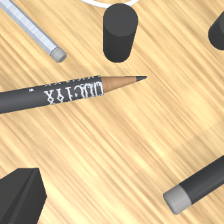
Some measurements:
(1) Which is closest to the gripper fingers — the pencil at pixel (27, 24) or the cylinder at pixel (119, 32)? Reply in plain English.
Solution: Comparing distances from the fingertips to the pencil at pixel (27, 24) and to the cylinder at pixel (119, 32), the shorter one belongs to the cylinder.
